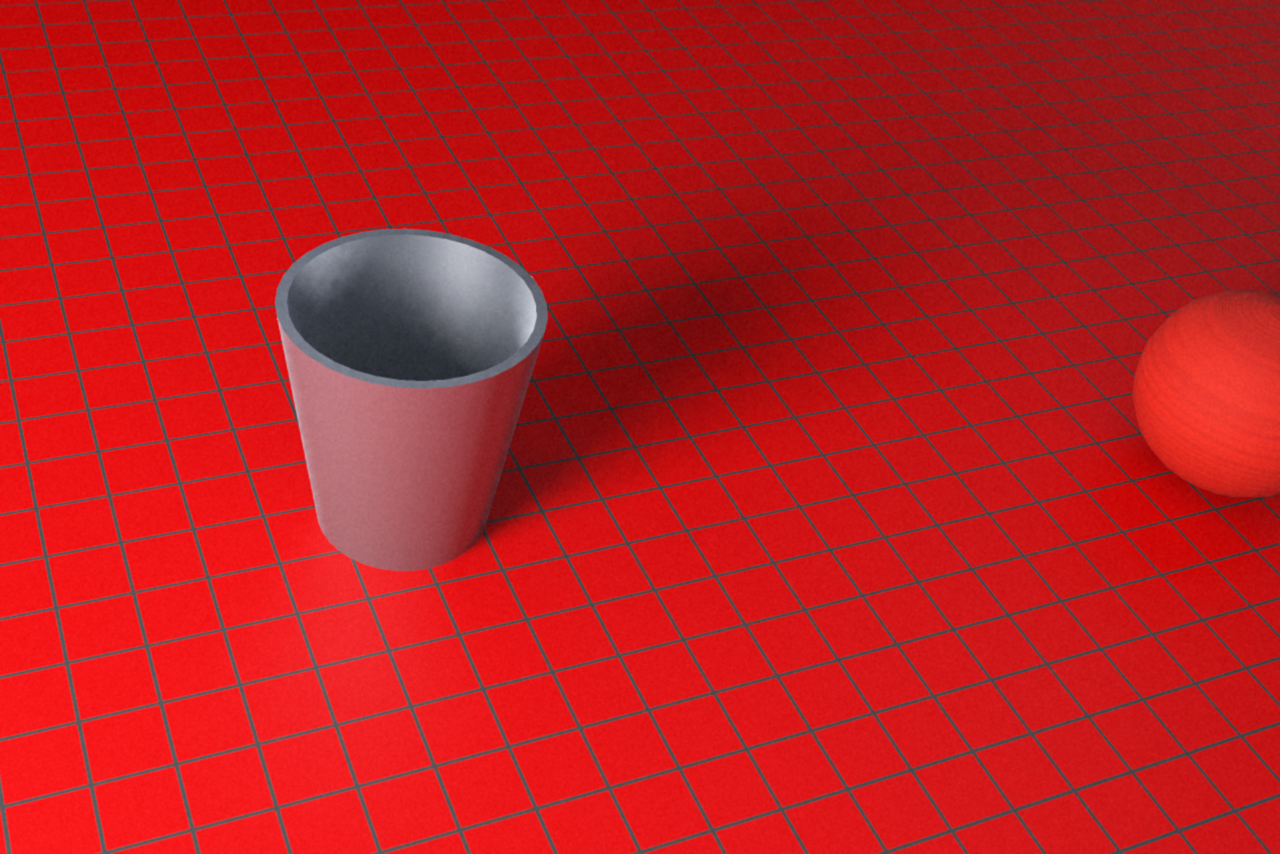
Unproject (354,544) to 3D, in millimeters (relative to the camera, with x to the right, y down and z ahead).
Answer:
(-80, 33, 418)

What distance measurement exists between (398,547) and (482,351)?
0.061 meters

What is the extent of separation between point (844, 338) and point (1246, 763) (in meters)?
0.202

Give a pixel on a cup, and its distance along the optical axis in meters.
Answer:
[406,437], 0.381 meters

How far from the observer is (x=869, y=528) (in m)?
0.465

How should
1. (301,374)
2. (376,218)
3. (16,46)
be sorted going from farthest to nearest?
(16,46)
(376,218)
(301,374)

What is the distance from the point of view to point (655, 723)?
0.394 metres

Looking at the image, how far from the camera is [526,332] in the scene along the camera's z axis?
0.407 m

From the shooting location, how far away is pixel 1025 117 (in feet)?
2.290

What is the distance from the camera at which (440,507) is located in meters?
0.406

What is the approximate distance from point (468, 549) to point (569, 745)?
0.243 ft

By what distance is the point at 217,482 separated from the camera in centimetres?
44.0

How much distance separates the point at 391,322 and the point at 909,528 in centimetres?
17.2

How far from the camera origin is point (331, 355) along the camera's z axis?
42.3 centimetres

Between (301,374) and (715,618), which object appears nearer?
(301,374)

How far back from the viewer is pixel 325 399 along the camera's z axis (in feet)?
1.242

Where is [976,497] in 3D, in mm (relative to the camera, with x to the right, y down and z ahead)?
(109, 23, 483)

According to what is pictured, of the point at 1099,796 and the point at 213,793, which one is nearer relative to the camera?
the point at 213,793
